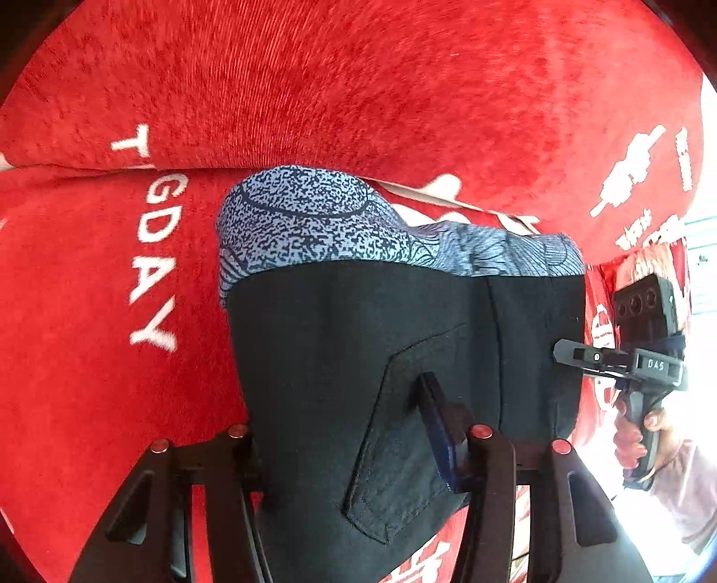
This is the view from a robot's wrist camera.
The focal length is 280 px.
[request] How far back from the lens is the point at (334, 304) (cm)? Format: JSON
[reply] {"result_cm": 9.8}
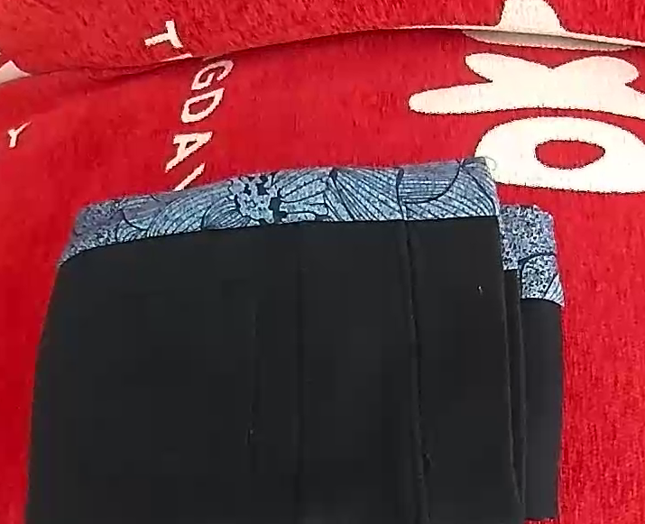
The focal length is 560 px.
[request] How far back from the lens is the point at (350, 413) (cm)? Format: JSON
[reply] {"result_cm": 22.8}
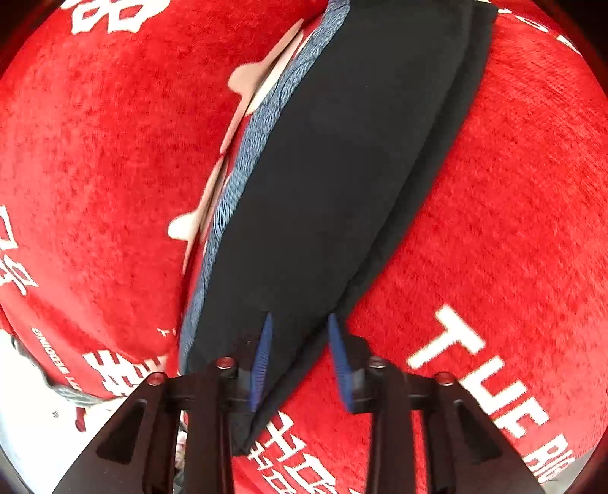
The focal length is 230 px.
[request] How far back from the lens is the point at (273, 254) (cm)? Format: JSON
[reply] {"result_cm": 14.4}
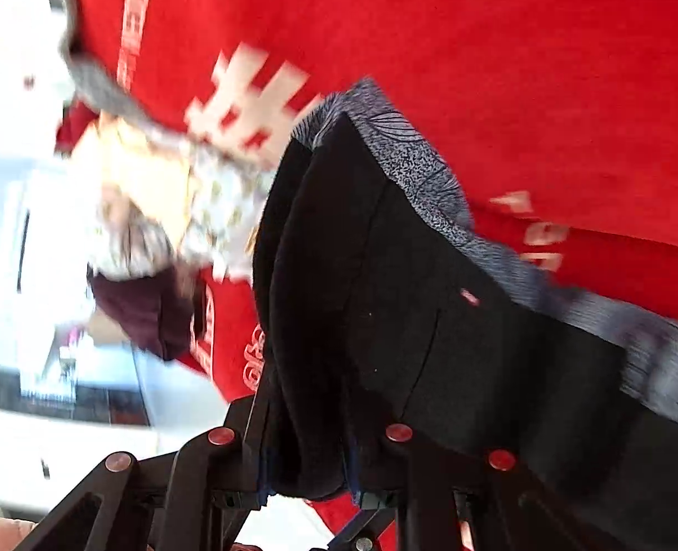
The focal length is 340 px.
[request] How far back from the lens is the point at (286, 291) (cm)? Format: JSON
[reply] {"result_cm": 11.1}
